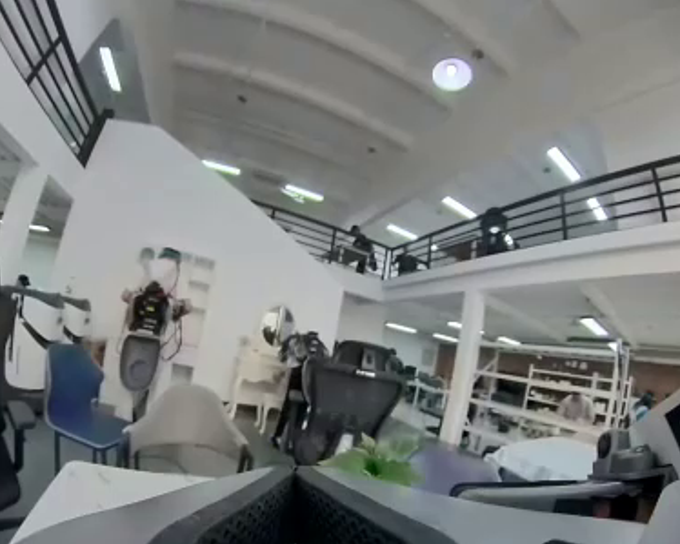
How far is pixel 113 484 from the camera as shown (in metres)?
0.281

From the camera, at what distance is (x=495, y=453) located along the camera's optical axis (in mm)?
1176

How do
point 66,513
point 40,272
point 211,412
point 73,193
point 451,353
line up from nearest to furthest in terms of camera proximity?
point 66,513, point 211,412, point 73,193, point 40,272, point 451,353

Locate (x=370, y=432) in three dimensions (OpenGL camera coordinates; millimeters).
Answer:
(193, -863, -1355)

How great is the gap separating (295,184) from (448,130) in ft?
14.208

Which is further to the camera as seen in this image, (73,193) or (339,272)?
(339,272)

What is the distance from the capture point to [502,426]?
3499mm

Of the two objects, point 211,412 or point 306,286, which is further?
point 306,286

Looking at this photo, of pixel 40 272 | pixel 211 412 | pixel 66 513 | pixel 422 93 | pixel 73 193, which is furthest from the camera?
pixel 422 93

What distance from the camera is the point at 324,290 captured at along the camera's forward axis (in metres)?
4.042

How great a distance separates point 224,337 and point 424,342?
6458mm

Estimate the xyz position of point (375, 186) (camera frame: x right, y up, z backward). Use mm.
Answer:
(955, 2264, -7468)

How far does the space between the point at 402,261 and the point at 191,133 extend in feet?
19.798

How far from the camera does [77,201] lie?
2570 millimetres

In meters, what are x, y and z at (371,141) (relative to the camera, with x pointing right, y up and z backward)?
(0.788, 3.052, -6.450)

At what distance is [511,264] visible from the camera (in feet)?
11.937

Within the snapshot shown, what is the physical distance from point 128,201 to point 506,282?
16.591ft

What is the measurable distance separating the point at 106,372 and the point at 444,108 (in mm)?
6996

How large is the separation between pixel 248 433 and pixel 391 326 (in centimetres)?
578.9

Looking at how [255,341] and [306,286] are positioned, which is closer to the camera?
[255,341]

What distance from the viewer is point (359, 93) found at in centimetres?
535.8

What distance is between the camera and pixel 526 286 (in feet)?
11.718

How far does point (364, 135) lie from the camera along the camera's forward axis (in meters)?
6.334
